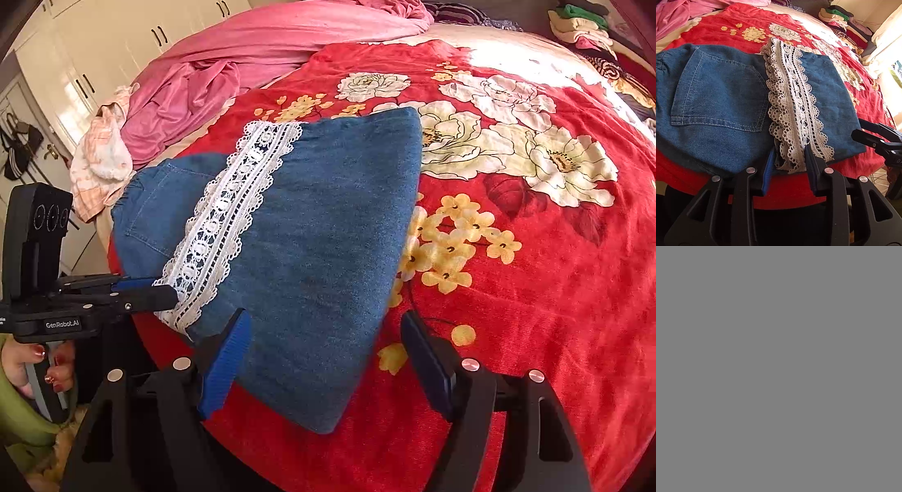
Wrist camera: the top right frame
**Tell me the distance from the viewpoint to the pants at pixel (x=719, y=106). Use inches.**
~4.0 in

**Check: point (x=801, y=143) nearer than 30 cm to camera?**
yes

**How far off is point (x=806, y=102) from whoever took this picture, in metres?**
~0.148 m

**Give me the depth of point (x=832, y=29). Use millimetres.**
~1129 mm

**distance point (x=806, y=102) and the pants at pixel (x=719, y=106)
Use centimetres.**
~10.5 cm

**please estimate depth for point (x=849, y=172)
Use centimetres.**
~16.8 cm

